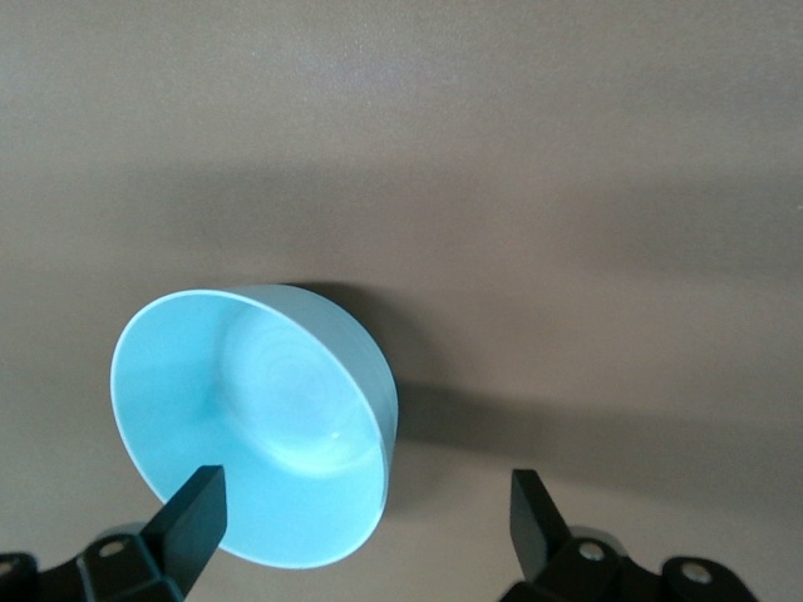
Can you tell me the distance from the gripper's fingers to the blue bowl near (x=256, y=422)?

About 9.2 cm.

